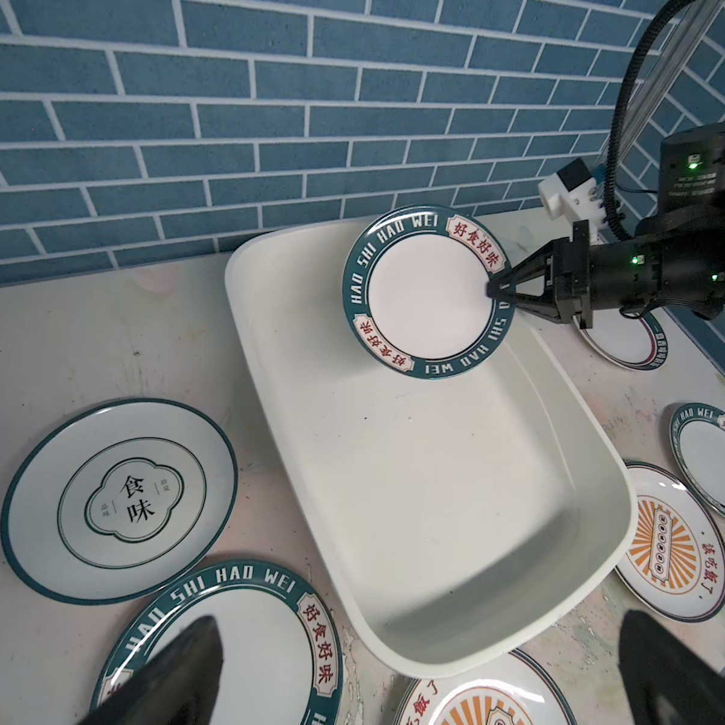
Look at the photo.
find the forward offset of the ringed plate at (121, 499) from the fingertips along the tool axis
Answer:
240 mm.
Along the approach direction, how far must the gripper still advance to reach the held plate at (426, 291)?
Answer:
358 mm.
